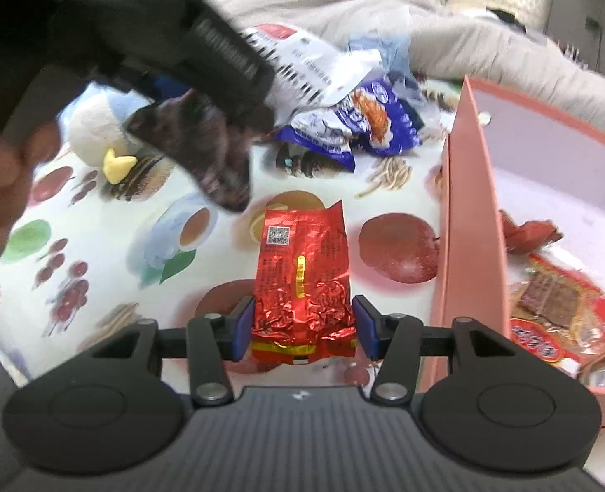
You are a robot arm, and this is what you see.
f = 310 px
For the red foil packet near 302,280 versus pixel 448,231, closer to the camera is the red foil packet near 302,280.
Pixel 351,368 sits twenty-one centimetres from the camera.
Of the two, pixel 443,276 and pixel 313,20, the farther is pixel 313,20.
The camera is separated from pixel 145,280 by twenty-five centimetres.
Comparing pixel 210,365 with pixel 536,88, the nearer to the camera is pixel 210,365.
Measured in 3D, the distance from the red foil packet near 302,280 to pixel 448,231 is seventeen centimetres.
